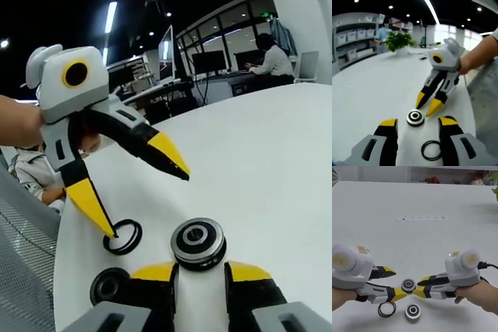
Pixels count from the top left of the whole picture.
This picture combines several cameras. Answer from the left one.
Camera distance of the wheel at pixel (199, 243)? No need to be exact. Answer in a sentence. From the lens, the wheel at pixel (199, 243) is about 5 inches away.
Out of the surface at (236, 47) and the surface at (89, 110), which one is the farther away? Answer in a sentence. Looking at the surface at (236, 47) and the surface at (89, 110), the one further back is the surface at (236, 47).
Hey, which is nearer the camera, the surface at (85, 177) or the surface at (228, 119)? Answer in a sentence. Measured from the camera, the closer of the surface at (85, 177) and the surface at (228, 119) is the surface at (85, 177).
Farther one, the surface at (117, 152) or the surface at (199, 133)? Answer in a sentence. Between the surface at (199, 133) and the surface at (117, 152), the one that lies farther from the camera is the surface at (117, 152).
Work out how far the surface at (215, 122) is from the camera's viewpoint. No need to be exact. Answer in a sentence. The picture puts the surface at (215, 122) at a depth of 16 inches.
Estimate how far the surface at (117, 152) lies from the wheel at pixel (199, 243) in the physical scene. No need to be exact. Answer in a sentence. The direct distance between the wheel at pixel (199, 243) and the surface at (117, 152) works out to 15 inches.
